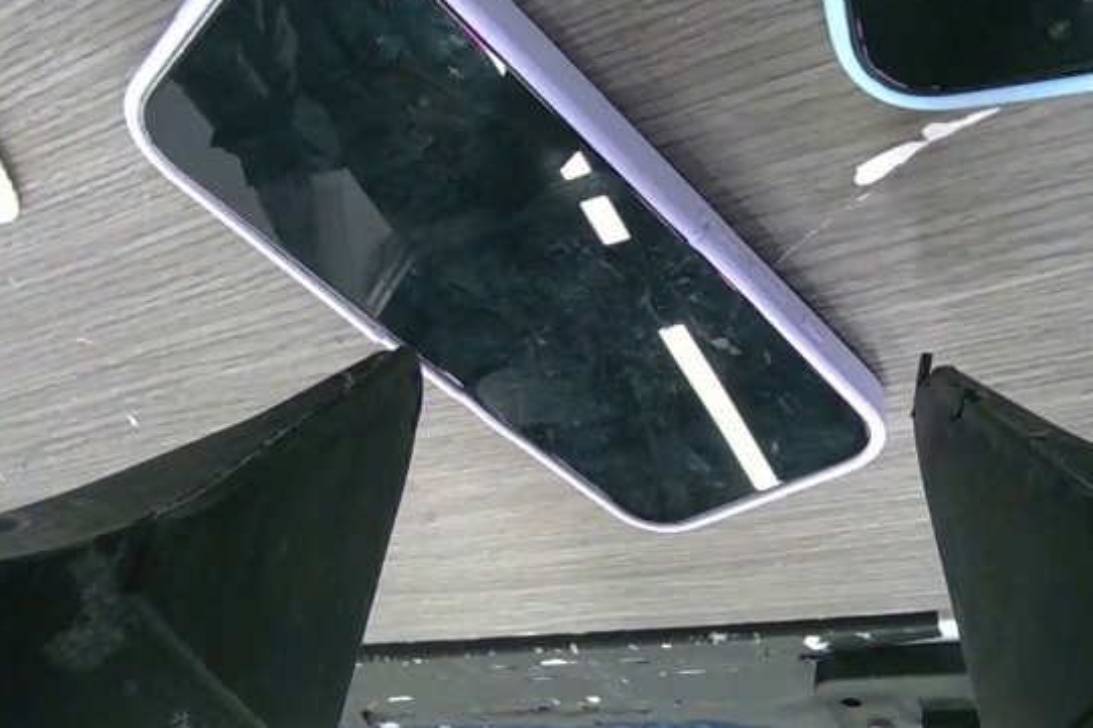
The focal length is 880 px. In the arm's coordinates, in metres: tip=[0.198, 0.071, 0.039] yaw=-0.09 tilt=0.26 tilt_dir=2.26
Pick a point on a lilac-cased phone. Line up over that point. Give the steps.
Lilac-cased phone: pixel (507, 307)
Going straight down, the gripper lands at: (684, 294)
Offset right in the picture ≈ -0.035 m
Offset up in the picture ≈ -0.009 m
Picture right, in the arm's axes = (cos(yaw), sin(yaw)) = (cos(-0.09), sin(-0.09)) = (0.996, -0.090)
Picture up, in the arm's axes = (-sin(yaw), cos(yaw)) = (0.090, 0.996)
Move = offset right × picture right + offset up × picture up = -0.035 × (0.996, -0.090) + (-0.009) × (0.090, 0.996) = (-0.036, -0.006) m
Goal = tip + move = (0.198, 0.071) + (-0.036, -0.006) = (0.162, 0.065) m
Distance to move = √((-0.036)² + (-0.006)²) = 0.036 m
Lined up to begin with (within 0.02 m)? 0.036 ≥ 0.02, so no
